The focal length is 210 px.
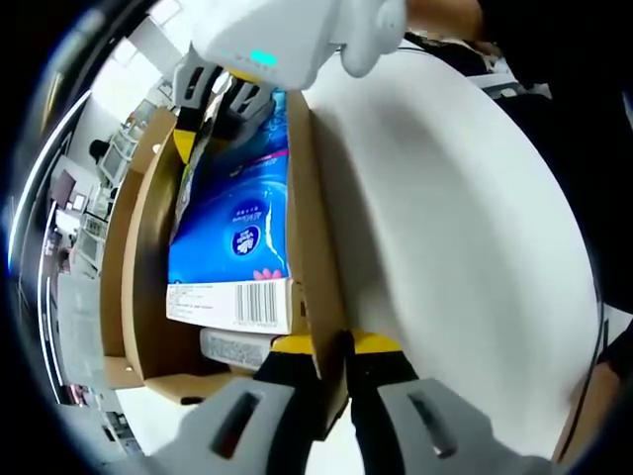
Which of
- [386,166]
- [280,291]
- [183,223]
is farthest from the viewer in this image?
[386,166]

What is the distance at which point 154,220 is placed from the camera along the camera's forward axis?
14.7 centimetres

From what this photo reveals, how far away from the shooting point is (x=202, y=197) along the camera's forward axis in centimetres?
14.8

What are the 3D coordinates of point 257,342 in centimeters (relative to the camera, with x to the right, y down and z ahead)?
(-4.6, 6.4, 11.2)

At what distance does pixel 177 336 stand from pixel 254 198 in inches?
6.17

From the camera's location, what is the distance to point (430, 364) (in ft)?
0.421

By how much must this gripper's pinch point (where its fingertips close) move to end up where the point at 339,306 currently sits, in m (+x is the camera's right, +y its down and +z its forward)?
(0.008, -0.003, 0.021)

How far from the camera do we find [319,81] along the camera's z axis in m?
0.254

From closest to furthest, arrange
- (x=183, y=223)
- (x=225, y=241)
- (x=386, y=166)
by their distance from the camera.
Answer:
(x=225, y=241) < (x=183, y=223) < (x=386, y=166)

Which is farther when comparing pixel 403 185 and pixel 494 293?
pixel 403 185

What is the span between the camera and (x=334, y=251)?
17.4 cm

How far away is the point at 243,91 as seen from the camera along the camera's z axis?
0.379 feet

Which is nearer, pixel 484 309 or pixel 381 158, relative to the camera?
pixel 484 309

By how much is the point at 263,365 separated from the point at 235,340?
0.220 ft

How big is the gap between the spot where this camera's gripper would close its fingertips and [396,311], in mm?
58

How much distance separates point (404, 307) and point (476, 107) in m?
0.247

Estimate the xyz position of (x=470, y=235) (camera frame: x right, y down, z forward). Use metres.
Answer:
(0.115, -0.004, 0.146)

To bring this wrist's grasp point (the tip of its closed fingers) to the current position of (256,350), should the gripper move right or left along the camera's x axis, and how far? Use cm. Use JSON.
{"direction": "left", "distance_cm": 4.4}

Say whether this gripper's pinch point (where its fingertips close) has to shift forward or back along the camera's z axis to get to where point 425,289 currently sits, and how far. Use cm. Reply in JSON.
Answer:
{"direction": "forward", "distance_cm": 2.2}

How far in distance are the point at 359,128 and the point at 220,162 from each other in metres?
0.148

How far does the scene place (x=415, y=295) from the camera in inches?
5.83

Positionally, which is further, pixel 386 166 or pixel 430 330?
pixel 386 166

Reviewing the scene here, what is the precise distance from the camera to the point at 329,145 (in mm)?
210

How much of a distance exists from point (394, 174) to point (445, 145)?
2.63 inches

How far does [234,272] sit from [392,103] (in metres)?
0.242

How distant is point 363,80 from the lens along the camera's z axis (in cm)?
23.0

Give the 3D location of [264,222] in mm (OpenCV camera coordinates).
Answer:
(-40, -10, 120)
